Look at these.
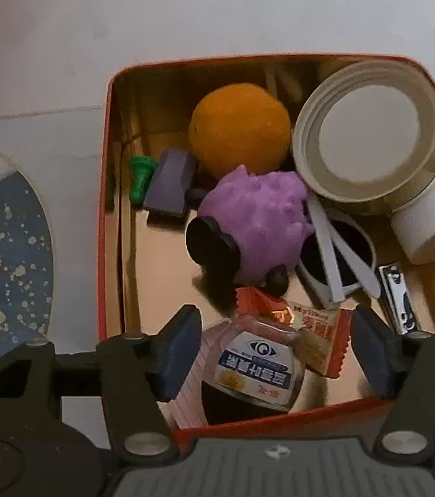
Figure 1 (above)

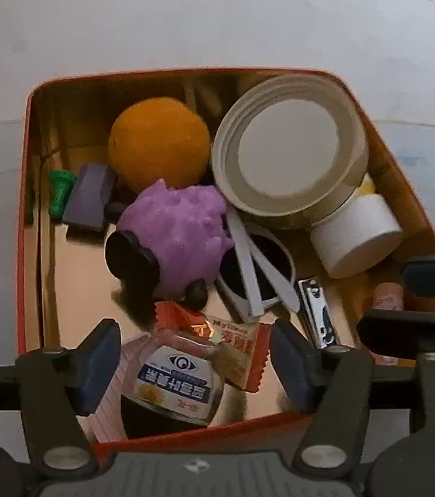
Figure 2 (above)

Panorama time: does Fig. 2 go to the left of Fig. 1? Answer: No
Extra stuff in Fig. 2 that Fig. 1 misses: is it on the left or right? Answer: Right
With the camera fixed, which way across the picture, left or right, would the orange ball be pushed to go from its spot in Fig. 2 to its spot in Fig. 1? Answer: Right
